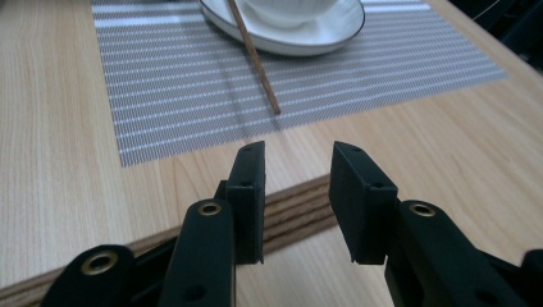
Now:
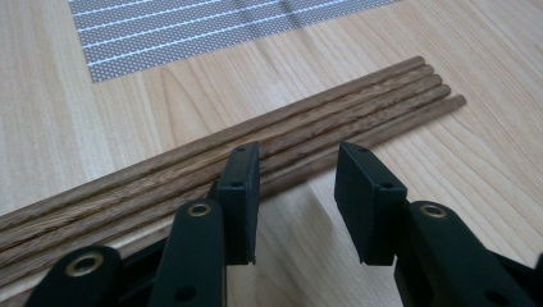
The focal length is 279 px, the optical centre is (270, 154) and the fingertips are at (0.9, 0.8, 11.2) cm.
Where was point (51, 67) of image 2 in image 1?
[92, 151]
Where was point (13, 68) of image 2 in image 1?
[63, 151]
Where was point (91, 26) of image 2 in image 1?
[124, 119]
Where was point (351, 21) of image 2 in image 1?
[318, 127]
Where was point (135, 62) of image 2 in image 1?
[154, 151]
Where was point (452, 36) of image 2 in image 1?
[393, 145]
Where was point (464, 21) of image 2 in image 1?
[402, 132]
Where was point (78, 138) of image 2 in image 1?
[108, 212]
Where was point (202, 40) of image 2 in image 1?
[206, 136]
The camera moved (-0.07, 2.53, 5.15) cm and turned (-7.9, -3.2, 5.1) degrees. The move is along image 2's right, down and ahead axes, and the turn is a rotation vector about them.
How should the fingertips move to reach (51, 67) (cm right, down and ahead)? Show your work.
Same point in image 1: (92, 151)
Lens distortion: small
With the camera's turn undone = (92, 151) rotated by (7.9, 3.2, -5.1) degrees = (111, 128)
Parallax in y = 128 - 67 = 61 px
Pixels from centre = 128 - 154 = -26 px
Depth = (focal length · move down - pixels from centre · move ahead) / parallax = (279 · 2.53 - (-26) · 5.15) / 61 = (705.87 - (-133.9)) / 61 = 839.77 / 61 = 13.8 cm
Right of the camera = (x - centre x) · depth / focal length = (51 - 270) · 13.8 / 279 = -10.8 cm
Down from the camera = (y - centre y) · depth / focal length = (67 - 154) · 13.8 / 279 = -4.3 cm
Offset = (right, down, depth) - fingertips = (-10.8, -4.3, 13.8) - (0.9, 0.8, 11.2) = (-11.7, -5.1, 2.6) cm
Between the fingers? no
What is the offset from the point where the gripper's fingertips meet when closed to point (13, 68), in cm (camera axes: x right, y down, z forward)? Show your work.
Same point in image 1: (63, 151)
Lens distortion: small
With the camera's turn undone = (63, 151) rotated by (7.9, 3.2, -5.1) degrees = (84, 130)
Parallax in x = 84 - 13 = 71 px
Pixels from centre = 84 - 270 = -186 px
Depth = (focal length · move right - pixels from centre · move ahead) / parallax = (279 · (-0.07) - (-186) · 5.15) / 71 = (-19.53 - (-957.9)) / 71 = 938.37 / 71 = 13.2 cm
Right of the camera = (x - centre x) · depth / focal length = (13 - 270) · 13.2 / 279 = -12.2 cm
Down from the camera = (y - centre y) · depth / focal length = (68 - 154) · 13.2 / 279 = -4.1 cm
Offset = (right, down, depth) - fingertips = (-12.2, -4.1, 13.2) - (0.9, 0.8, 11.2) = (-13.1, -4.9, 2.0) cm
Between the fingers? no
